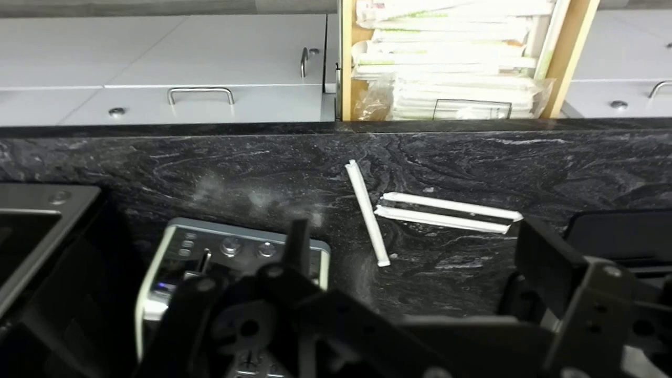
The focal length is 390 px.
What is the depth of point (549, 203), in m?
0.65
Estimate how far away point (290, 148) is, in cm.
57.2
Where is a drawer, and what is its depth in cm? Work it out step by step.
Location: (264, 104)
Edge pixels: (81, 107), (321, 103)
Apparent span = √((321 − 81)² + (107 − 103)²) = 240 px
Real span ≈ 41.9 cm
Depth = focal length × real span ÷ apparent span = 390 × 41.9 ÷ 240 = 68.1 cm
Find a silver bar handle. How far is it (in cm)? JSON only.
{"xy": [654, 92], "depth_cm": 68.6}
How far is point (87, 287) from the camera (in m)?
0.57
